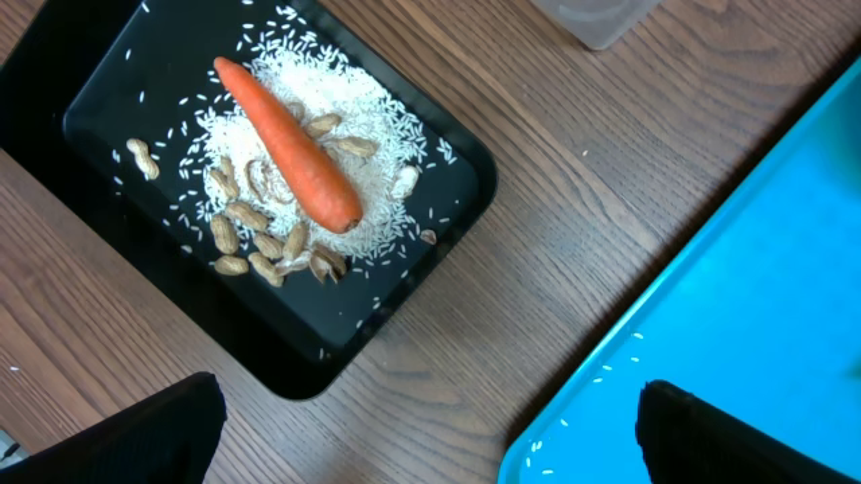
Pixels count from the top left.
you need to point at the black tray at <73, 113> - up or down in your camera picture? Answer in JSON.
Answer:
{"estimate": "up"}
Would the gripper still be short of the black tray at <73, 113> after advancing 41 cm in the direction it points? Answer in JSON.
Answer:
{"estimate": false}
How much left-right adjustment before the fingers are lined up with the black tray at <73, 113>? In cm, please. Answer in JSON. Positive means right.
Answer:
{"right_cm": -24}
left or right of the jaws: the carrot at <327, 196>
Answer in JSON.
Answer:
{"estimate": "left"}
